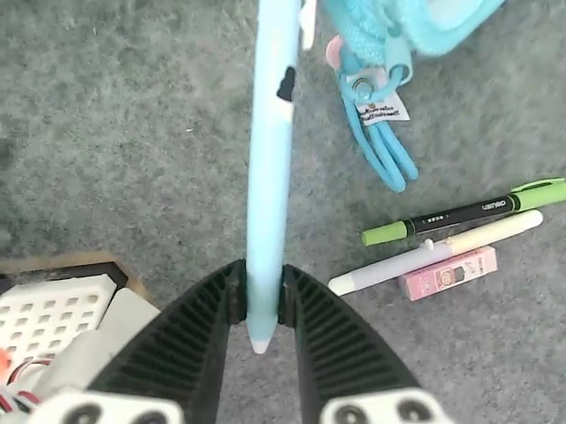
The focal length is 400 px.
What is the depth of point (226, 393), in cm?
26.0
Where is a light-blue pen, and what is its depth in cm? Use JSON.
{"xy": [278, 31], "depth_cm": 9.8}
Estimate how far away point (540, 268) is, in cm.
27.8
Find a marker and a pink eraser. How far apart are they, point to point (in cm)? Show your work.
Marker: pixel (431, 252), depth ~ 24.7 cm
Pink eraser: pixel (421, 283), depth ~ 24.5 cm
Difference in the image plane ~ 2.0 cm
Depth difference = 24.7 - 24.5 = 0.2 cm
Total distance = sqrt(difference in the image plane**2 + depth difference**2) = sqrt(2.0**2 + 0.2**2) = 2.0 cm
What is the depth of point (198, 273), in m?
0.233
